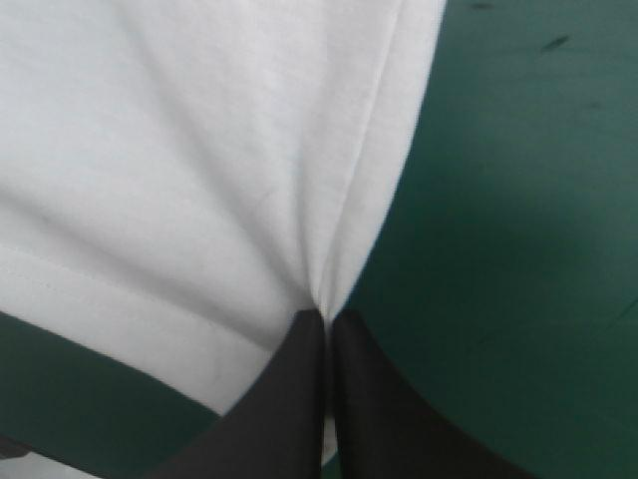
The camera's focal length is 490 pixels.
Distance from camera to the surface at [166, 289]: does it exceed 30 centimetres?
no
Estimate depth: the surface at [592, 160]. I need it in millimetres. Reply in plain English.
The distance from the camera to the surface at [592, 160] is 117 millimetres.
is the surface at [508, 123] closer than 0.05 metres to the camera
no
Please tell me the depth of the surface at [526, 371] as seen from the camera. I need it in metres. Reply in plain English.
The z-distance from the camera to the surface at [526, 371] is 0.136 metres.
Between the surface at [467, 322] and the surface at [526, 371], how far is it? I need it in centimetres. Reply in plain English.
The direct distance between the surface at [526, 371] and the surface at [467, 322] works out to 2.2 centimetres.
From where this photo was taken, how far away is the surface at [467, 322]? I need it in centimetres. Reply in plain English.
The surface at [467, 322] lies at roughly 13.4 centimetres from the camera.
